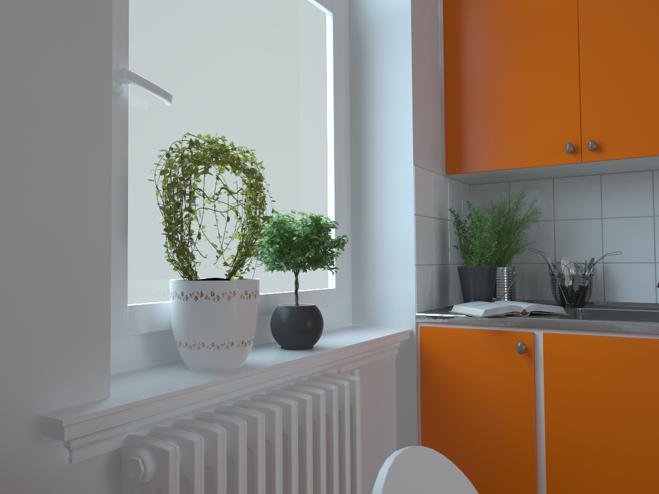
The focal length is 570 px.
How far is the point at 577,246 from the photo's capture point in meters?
2.43

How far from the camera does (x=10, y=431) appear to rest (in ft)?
2.96

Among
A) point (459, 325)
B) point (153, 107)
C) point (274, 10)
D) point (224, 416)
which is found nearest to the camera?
point (224, 416)

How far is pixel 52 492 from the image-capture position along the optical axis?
960 mm

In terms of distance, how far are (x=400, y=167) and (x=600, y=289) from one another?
102 centimetres

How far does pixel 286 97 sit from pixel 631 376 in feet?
4.53

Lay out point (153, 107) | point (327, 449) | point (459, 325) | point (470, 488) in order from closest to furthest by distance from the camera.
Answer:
point (470, 488) < point (153, 107) < point (327, 449) < point (459, 325)

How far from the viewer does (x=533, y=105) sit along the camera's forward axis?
2198mm

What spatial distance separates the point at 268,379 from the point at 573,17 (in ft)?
5.78

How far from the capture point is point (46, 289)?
96 cm

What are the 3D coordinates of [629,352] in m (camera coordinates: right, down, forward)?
(0.96, 0.34, 1.73)

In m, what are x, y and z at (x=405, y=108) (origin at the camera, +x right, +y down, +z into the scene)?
(0.35, -0.50, 2.15)

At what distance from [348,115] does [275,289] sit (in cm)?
84

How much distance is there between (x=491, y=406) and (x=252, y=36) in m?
1.44

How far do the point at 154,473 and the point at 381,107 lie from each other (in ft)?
5.25

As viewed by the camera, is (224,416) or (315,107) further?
(315,107)

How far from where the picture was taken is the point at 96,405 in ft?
3.28

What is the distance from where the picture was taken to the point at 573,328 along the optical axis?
1.81 meters

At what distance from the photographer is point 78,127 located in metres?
1.02

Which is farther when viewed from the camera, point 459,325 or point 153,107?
point 459,325

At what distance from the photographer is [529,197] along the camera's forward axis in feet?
8.34

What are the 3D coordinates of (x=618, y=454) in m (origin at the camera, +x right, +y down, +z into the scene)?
(0.93, 0.65, 1.74)
